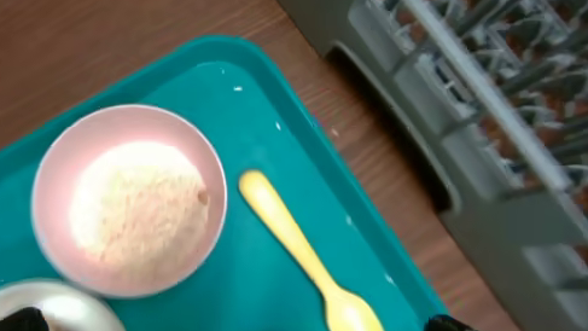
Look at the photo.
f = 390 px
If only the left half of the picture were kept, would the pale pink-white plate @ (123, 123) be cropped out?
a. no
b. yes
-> a
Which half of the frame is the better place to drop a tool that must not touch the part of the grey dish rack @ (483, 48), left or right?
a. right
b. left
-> b
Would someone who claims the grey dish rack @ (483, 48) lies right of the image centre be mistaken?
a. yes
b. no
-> b
